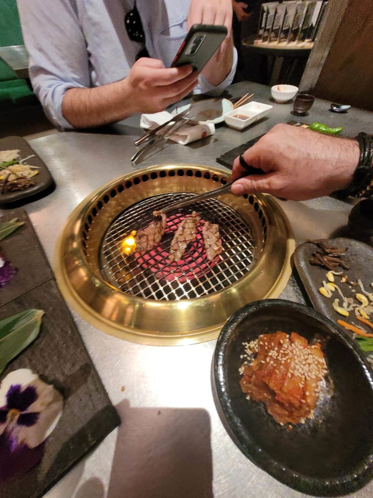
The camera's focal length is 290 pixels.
Depth to the black phone case, please. Report lengths in centimetres. Answer in a sentence. Answer: The estimated depth of the black phone case from the camera is 48.9 cm.
What gripper opening do I need for the grilled meat slice at (183, 236)? Report lengths in centimetres. Answer in a sentence. Answer: The true width of the grilled meat slice at (183, 236) is 3.1 cm.
Is the grilled meat slice at (183, 236) nearer to the camera than the folded paper napkin, or the other way round? Answer in a sentence. Answer: Comparing how far the folded paper napkin and the grilled meat slice at (183, 236) are from the camera, the nearer is the grilled meat slice.
